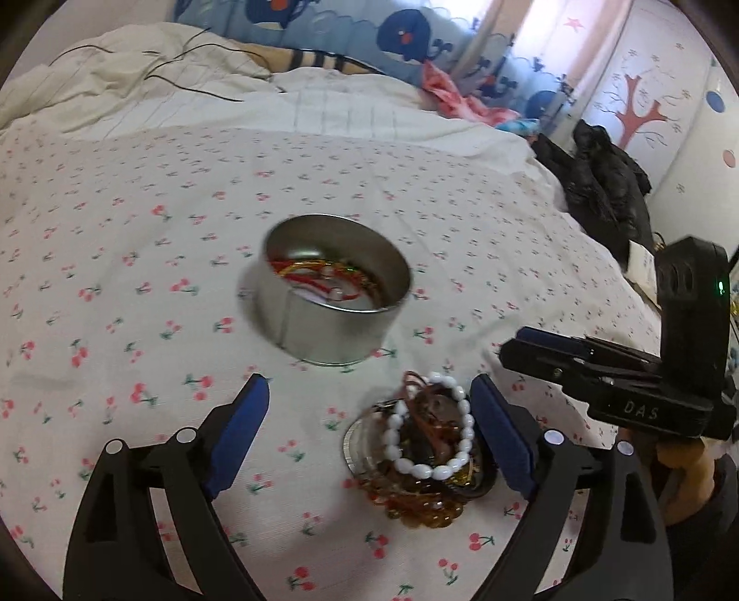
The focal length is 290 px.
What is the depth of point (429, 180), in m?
0.42
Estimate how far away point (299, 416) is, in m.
0.14
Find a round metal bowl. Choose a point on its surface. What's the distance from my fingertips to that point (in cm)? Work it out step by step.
Where the fingertips would meet: at (366, 375), depth: about 13.1 cm
Round metal bowl: at (319, 330), depth: about 15.3 cm
Forward = object depth - fingertip depth = 15.3 - 13.1 = 2.2 cm
Right of the fingertips: about -2.6 cm
Down from the fingertips: about -1.9 cm
Total distance = sqrt(forward^2 + right^2 + down^2) = sqrt(2.2^2 + (-2.6)^2 + (-1.9)^2) = 3.9 cm
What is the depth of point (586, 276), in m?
0.40
